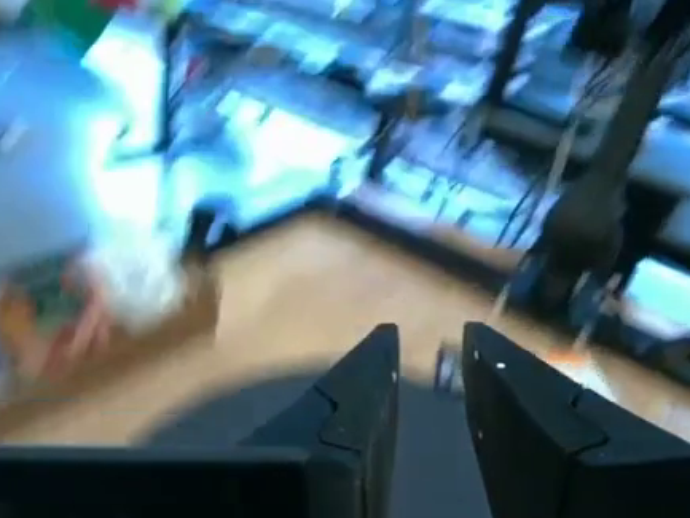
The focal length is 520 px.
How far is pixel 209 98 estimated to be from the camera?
12.380 ft

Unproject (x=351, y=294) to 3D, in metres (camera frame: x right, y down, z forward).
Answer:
(0.009, 0.041, 0.610)

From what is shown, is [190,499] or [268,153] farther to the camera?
[268,153]

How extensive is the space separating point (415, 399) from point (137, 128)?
302.5 cm

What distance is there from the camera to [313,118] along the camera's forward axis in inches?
150.26

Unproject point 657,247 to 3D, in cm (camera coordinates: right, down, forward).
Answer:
(52.5, -1.9, 82.4)

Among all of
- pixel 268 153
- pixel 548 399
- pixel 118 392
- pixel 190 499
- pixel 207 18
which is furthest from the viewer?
pixel 268 153

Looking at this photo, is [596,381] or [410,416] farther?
[596,381]

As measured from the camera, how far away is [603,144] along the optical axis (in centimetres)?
56.9

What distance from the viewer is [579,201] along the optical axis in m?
0.579

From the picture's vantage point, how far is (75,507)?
1.47 inches

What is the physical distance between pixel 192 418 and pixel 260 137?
322.1 cm

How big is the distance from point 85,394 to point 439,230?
1.720 ft

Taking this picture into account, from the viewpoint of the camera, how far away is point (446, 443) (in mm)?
436

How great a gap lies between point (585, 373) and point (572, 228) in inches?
6.49

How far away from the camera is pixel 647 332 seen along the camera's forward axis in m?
0.608

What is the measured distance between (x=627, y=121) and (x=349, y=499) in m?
0.617

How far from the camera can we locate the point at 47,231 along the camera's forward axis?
206.1 centimetres

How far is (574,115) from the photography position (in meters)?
0.870

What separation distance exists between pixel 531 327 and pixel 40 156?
2.687 meters

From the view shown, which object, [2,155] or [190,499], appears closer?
[190,499]

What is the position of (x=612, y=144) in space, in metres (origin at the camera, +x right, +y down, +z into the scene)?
(0.304, -0.130, 0.561)

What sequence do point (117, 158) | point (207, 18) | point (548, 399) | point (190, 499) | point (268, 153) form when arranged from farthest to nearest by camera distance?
point (268, 153), point (117, 158), point (207, 18), point (548, 399), point (190, 499)
